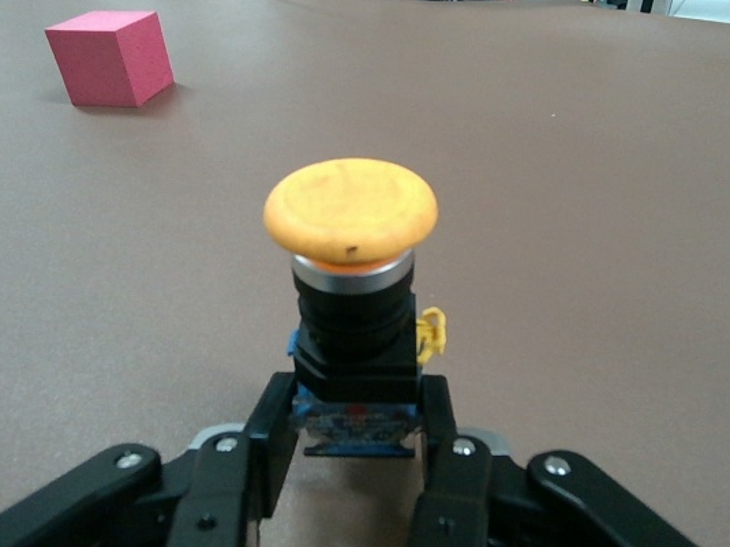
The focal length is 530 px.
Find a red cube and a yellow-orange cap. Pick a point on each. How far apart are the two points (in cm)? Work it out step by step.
Red cube: pixel (109, 52), depth: about 39.0 cm
Yellow-orange cap: pixel (343, 212), depth: about 10.8 cm
Offset in the image plane: about 23.6 cm
Depth offset = 39.0 - 10.8 = 28.2 cm
Distance = sqrt(offset in the image plane^2 + depth offset^2) = sqrt(23.6^2 + 28.2^2) = 36.8 cm
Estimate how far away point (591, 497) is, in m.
0.099
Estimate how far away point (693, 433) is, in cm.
17.0
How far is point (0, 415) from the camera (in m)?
0.183
